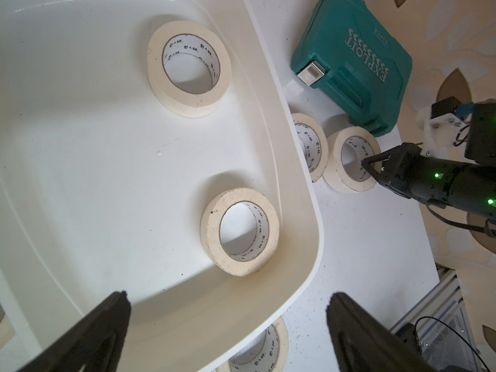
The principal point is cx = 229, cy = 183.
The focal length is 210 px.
Prompt: Locate the cream art tape roll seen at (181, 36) in 3D relative to the camera. Output x, y, z in centimetres, where the axes are x forward, y right, z down.
Response: (28.8, -6.6, -19.3)

